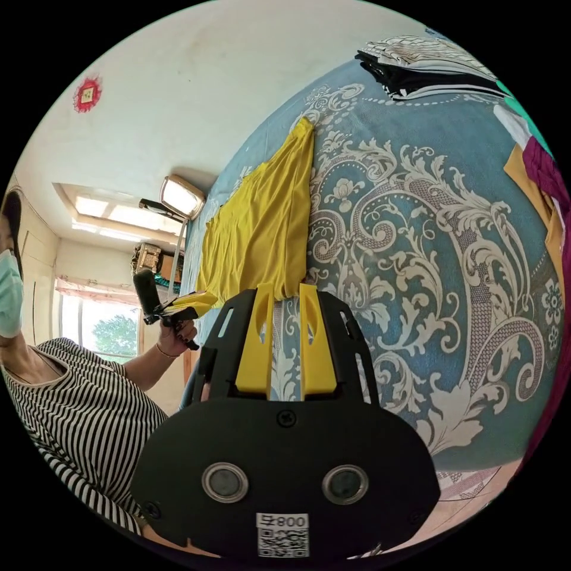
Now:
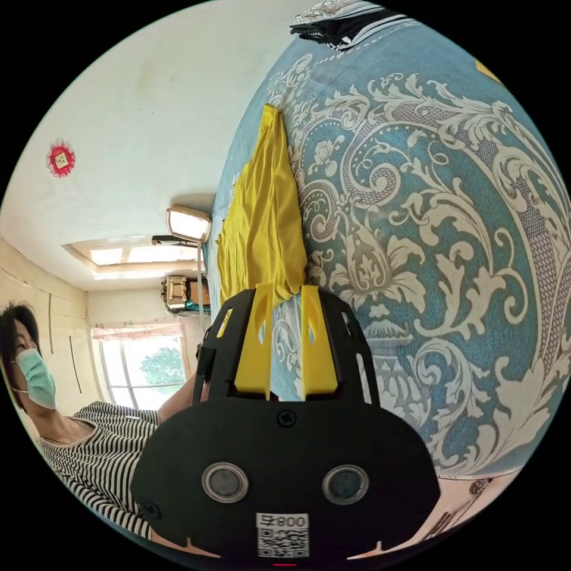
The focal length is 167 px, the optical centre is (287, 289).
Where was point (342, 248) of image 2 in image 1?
[336, 272]
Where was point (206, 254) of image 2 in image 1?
[190, 232]
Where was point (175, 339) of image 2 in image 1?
[134, 309]
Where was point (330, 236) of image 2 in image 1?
[329, 260]
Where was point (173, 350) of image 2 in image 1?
[129, 321]
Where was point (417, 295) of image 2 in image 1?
[383, 320]
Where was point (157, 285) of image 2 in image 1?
[130, 250]
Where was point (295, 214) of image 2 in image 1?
[304, 231]
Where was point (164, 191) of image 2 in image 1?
[169, 159]
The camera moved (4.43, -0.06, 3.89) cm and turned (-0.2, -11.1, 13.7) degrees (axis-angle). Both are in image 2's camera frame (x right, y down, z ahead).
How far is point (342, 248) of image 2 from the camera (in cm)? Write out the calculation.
Match in image 1: (336, 272)
Lens distortion: small
Without the rotation = (336, 272) rotated by (0.2, 11.1, -13.7) degrees = (367, 254)
Shift in x = 367 - 342 = 25 px
Pixels from centre = 367 - 287 = 80 px
Depth = (focal length · move right - pixels from centre · move ahead) / shift = (167 · 4.43 - 80 · 3.89) / 25 = (739.81 - 311.2) / 25 = 428.61 / 25 = 17.1 cm
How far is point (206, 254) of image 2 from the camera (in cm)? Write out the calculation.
Match in image 1: (190, 232)
Lens distortion: too large to triangulate
Estimated depth ≈ 158.9 cm
